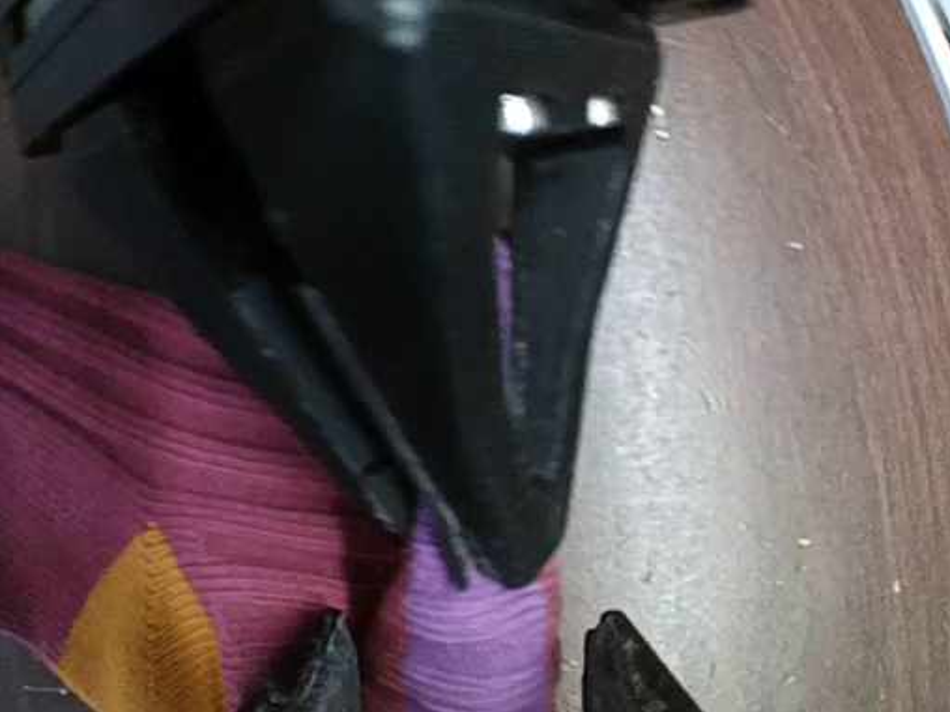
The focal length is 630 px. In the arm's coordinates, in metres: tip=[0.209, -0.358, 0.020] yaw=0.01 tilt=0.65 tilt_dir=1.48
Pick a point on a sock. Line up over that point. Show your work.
Sock: pixel (62, 455)
Where the gripper would land: (469, 641)
Error right in the picture: about -0.073 m
Error up in the picture: about 0.028 m
Picture right, in the arm's axes = (cos(yaw), sin(yaw)) = (cos(0.01), sin(0.01)) = (1.000, 0.010)
Picture up, in the arm's axes = (-sin(yaw), cos(yaw)) = (-0.010, 1.000)
Move = error right * picture right + error up * picture up = -0.073 * (1.000, 0.010) + 0.028 * (-0.010, 1.000) = (-0.073, 0.027) m
Goal = tip + move = (0.209, -0.358) + (-0.073, 0.027) = (0.136, -0.331) m
Distance to move = sqrt((-0.073)^2 + 0.027^2) = 0.078 m
Lined up already (within 0.02 m)? 0.078 >= 0.02, so no
